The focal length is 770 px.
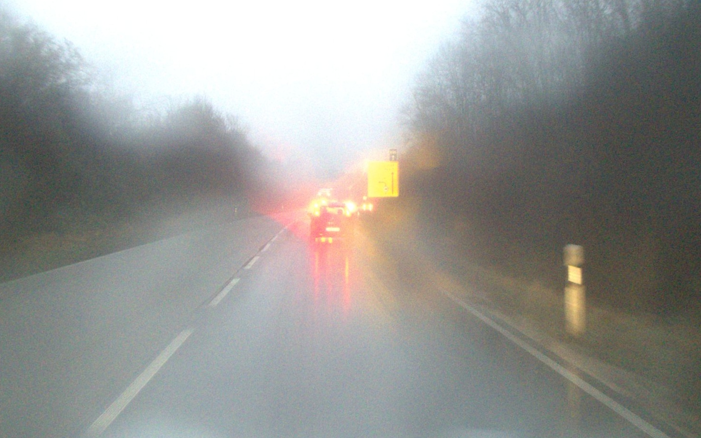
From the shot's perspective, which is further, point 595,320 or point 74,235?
point 74,235

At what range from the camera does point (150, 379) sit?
21.5 feet

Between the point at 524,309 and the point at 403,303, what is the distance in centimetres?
4607

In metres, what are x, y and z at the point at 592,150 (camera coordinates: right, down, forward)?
(5.95, -1.60, 19.08)

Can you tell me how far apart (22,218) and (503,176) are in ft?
64.1

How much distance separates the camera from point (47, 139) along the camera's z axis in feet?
99.6

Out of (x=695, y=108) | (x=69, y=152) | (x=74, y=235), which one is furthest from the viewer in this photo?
(x=69, y=152)

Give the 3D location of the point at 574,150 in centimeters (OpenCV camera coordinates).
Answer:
(644, -190, 2234)

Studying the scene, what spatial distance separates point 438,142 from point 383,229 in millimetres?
7368

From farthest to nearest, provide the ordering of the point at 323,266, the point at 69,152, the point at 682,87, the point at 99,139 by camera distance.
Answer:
the point at 99,139 → the point at 69,152 → the point at 323,266 → the point at 682,87

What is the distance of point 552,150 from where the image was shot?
22.4 m

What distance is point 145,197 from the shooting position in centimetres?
4553

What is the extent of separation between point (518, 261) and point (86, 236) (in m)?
15.6

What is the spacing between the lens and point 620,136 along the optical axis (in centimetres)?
1921

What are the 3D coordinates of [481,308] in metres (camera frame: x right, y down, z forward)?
(1.92, 1.25, 11.38)

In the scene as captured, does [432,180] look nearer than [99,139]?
No

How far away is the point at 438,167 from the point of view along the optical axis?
57349mm

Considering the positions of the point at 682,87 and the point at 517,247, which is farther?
the point at 517,247

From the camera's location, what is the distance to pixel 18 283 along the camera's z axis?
1372 cm

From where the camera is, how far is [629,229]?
18070mm

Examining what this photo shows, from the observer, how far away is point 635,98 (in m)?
17.7

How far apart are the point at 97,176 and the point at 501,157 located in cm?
1861

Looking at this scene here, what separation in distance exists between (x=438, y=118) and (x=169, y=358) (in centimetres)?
5101
